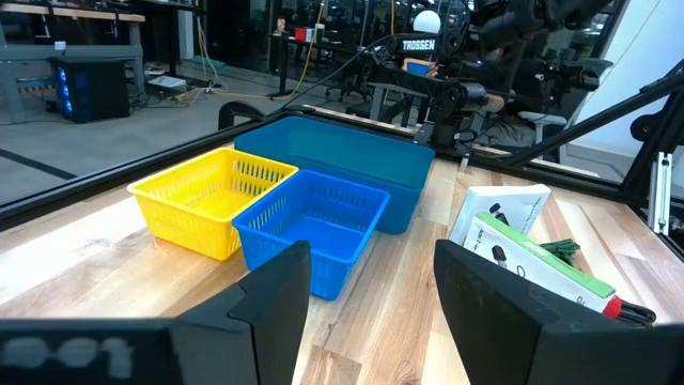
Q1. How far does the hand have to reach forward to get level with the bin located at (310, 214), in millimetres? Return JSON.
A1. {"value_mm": 300}

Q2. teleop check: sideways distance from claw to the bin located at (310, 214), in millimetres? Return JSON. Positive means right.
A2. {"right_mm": -53}

